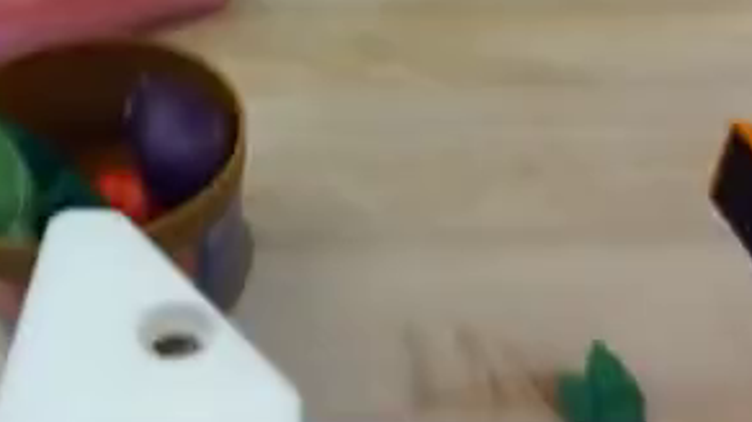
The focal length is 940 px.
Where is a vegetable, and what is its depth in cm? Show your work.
Pixel: (178, 135)
Edge pixels: (139, 167), (208, 98)
Apparent size = sqrt((208 - 139)^2 + (167 - 98)^2) = 98 px
True size ≈ 4.5 cm
Distance = focal length * true size / apparent size = 940 * 4.5 / 98 = 43.2 cm
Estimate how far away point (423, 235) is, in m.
0.485
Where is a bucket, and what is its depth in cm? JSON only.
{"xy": [57, 91], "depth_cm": 47.3}
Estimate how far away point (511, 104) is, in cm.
56.1
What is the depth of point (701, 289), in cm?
45.8
